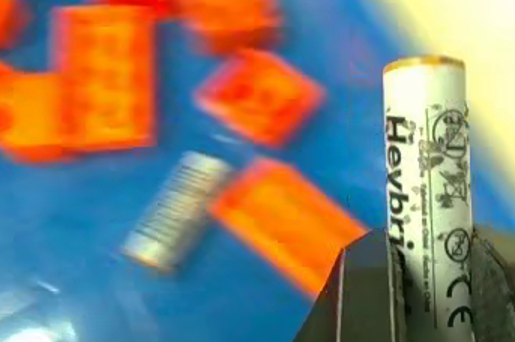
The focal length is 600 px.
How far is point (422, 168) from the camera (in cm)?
9.2
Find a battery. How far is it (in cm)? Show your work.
Position in the image: (428, 210)
Opposite edges: (387, 206), (470, 204)
Apparent size = √((470 - 387)² + (206 - 204)²) = 83 px
Physical size ≈ 1.3 cm
Depth = focal length · physical size / apparent size = 600 · 1.3 / 83 = 9.4 cm
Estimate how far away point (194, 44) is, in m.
0.249
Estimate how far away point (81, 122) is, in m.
0.224
